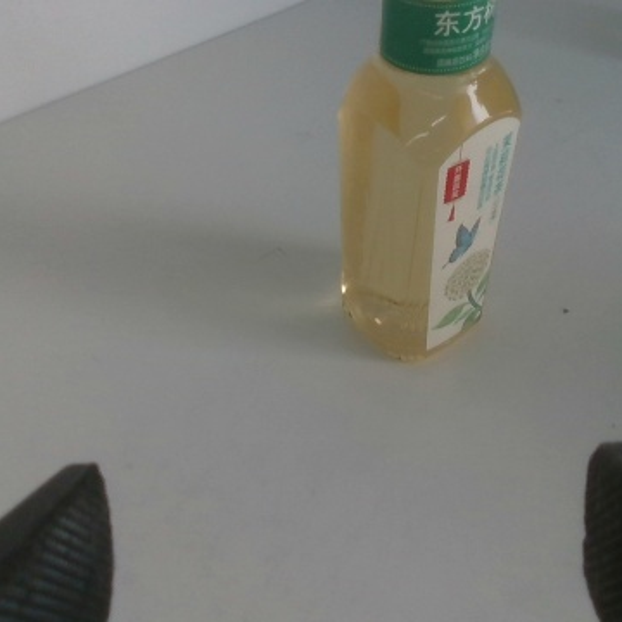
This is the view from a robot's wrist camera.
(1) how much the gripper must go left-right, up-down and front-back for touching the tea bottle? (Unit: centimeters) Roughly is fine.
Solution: right: 4; up: 1; forward: 20
